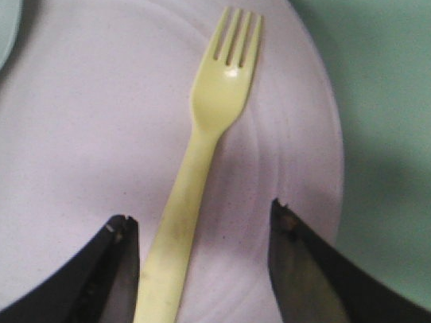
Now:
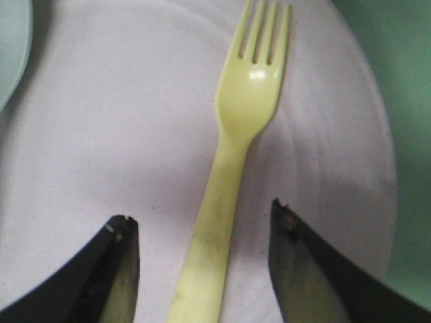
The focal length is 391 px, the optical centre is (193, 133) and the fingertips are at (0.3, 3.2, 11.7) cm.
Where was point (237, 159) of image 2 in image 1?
[207, 151]
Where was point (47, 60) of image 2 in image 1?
[30, 48]
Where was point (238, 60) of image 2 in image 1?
[213, 62]
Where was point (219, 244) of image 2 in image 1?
[185, 229]
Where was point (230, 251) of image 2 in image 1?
[194, 236]
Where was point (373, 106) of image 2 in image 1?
[328, 109]
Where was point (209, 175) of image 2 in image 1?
[180, 164]
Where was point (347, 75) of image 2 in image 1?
[308, 81]
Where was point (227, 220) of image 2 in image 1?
[194, 207]
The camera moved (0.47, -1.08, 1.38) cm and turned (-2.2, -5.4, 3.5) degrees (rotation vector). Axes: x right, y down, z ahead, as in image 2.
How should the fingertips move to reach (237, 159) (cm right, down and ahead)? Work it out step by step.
Same point in image 1: (207, 151)
Lens distortion: small
Without the rotation = (207, 151) rotated by (2.2, 5.4, -3.5) degrees = (245, 134)
Parallax in y = 134 - 159 = -25 px
Pixels from centre = 134 - 133 = 1 px
Depth = (focal length × move down - pixels from centre × move ahead) / parallax = (391 × (-1.08) - 1 × 1.38) / (-25) = (-422.28 - 1.38) / (-25) = -423.66 / (-25) = 16.9 cm
Right of the camera = (x - centre x) × depth / focal length = (237 - 193) × 16.9 / 391 = 1.9 cm
Down from the camera = (y - centre y) × depth / focal length = (159 - 133) × 16.9 / 391 = 1.1 cm
Offset = (right, down, depth) - fingertips = (1.9, 1.1, 16.9) - (0.3, 3.2, 11.7) = (1.6, -2.1, 5.2) cm
Would closing now pinch that exact spot? no
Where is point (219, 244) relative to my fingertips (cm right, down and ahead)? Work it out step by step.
Same point in image 1: (185, 229)
Lens distortion: small
Without the rotation = (185, 229) rotated by (2.2, 5.4, -3.5) degrees = (227, 213)
Parallax in y = 213 - 244 = -31 px
Pixels from centre = 213 - 133 = 80 px
Depth = (focal length × move down - pixels from centre × move ahead) / parallax = (391 × (-1.08) - 80 × 1.38) / (-31) = (-422.28 - 110.4) / (-31) = -532.68 / (-31) = 17.2 cm
Right of the camera = (x - centre x) × depth / focal length = (219 - 193) × 17.2 / 391 = 1.1 cm
Down from the camera = (y - centre y) × depth / focal length = (244 - 133) × 17.2 / 391 = 4.9 cm
Offset = (right, down, depth) - fingertips = (1.1, 4.9, 17.2) - (0.3, 3.2, 11.7) = (0.8, 1.7, 5.5) cm
Would closing now pinch that exact spot? no
